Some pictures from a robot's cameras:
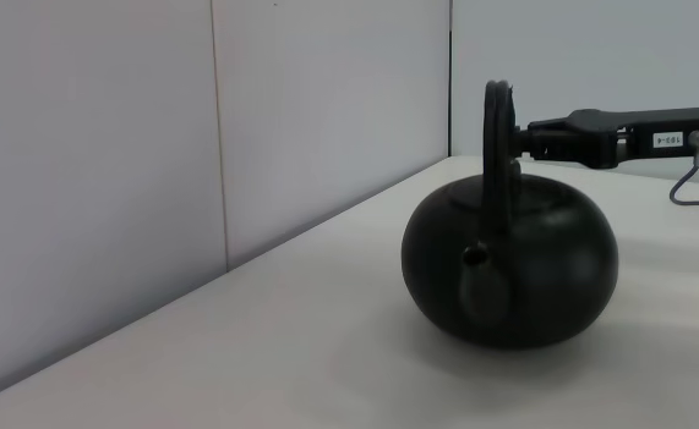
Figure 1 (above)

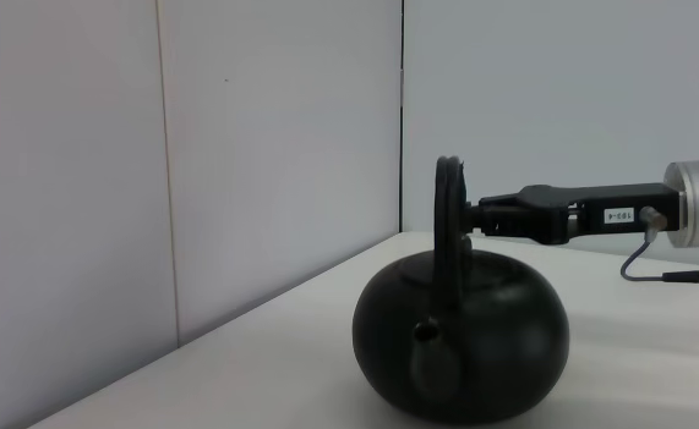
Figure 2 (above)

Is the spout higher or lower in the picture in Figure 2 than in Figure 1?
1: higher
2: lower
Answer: 2
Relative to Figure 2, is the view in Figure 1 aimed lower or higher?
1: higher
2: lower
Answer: 2
